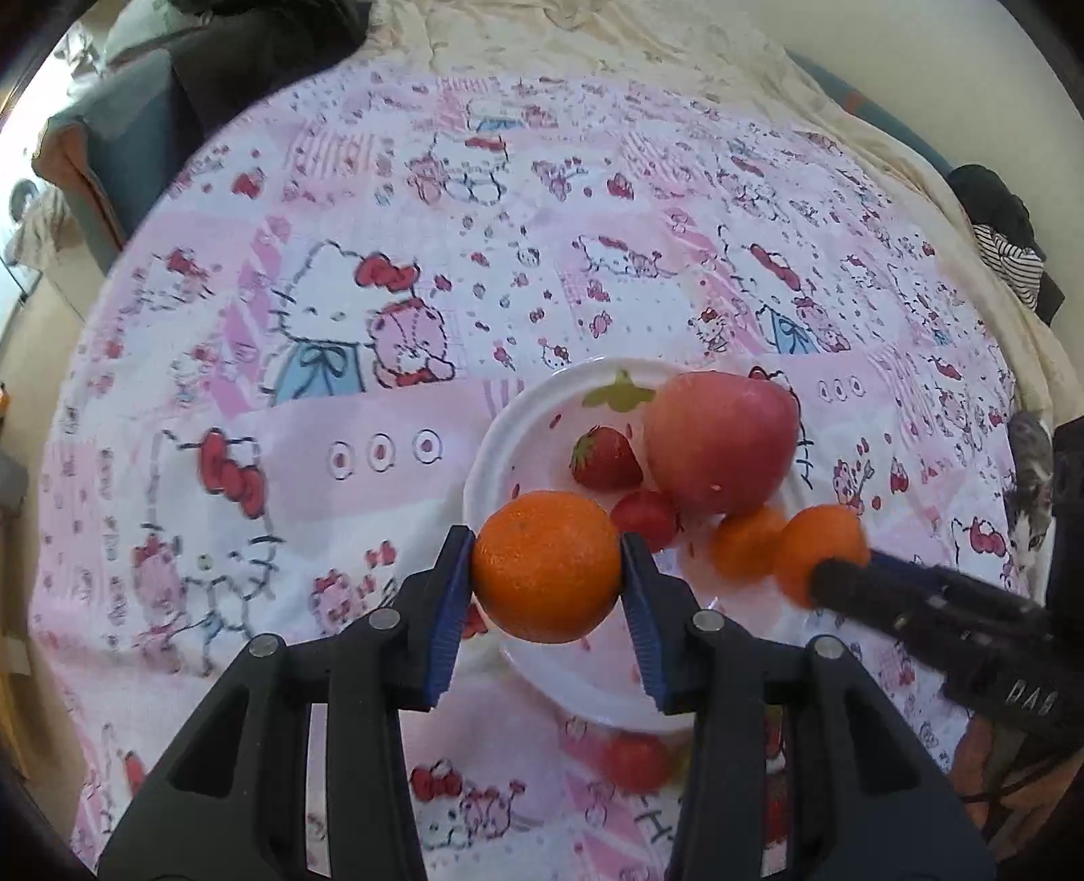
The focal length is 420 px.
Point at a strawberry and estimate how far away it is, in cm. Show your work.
Pixel: (605, 459)
Edge pixels: (588, 431), (615, 492)
Apparent span = √((615 - 588)² + (492 - 431)²) = 67 px
Physical span ≈ 3.4 cm
Distance = focal length · physical span / apparent span = 420 · 3.4 / 67 = 21.3 cm
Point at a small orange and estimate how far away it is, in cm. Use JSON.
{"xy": [742, 549], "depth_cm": 18.8}
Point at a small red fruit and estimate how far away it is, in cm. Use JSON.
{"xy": [648, 519], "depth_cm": 19.3}
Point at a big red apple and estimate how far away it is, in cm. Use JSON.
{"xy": [722, 441], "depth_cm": 16.9}
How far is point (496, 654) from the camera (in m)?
0.165
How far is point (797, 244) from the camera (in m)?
0.345
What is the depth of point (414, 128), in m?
0.333
